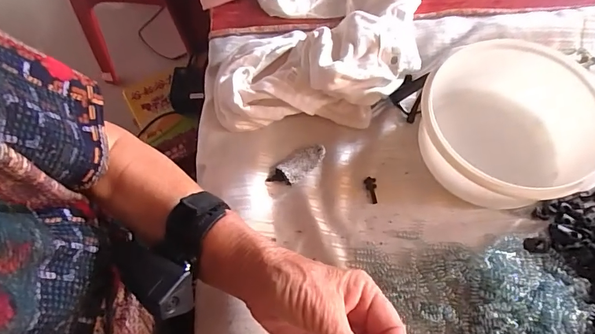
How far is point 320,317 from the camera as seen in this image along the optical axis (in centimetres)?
23.9

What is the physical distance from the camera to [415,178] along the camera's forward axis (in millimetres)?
410

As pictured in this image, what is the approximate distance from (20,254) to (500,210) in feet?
1.314

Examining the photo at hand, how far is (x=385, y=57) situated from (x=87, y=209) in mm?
318

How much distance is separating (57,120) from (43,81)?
0.107ft

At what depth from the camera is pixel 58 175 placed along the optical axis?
279 mm

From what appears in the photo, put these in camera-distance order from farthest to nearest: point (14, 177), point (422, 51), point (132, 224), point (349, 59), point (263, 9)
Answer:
point (263, 9) → point (422, 51) → point (349, 59) → point (132, 224) → point (14, 177)

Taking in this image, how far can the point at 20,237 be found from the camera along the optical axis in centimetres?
24.4

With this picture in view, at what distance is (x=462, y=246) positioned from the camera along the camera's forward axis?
37.3 cm

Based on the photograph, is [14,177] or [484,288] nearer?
[14,177]

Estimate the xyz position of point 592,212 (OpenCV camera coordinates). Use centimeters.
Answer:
(28.4, 4.4, 37.5)

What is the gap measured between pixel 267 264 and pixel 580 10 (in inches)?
19.97

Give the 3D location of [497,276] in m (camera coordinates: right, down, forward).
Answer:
(0.176, 0.096, 0.343)

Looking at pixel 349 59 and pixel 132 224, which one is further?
pixel 349 59

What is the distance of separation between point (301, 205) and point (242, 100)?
0.129 metres

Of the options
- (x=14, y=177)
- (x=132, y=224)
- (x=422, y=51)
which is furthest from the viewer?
(x=422, y=51)

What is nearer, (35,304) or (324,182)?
(35,304)

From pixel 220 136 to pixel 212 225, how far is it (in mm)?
170

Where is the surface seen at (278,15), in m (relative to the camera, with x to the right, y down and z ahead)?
(-0.025, -0.199, 0.513)

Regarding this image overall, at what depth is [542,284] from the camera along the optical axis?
1.113 ft

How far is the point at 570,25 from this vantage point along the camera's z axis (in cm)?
47.1

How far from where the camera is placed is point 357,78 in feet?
1.306

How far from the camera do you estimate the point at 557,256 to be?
0.358m
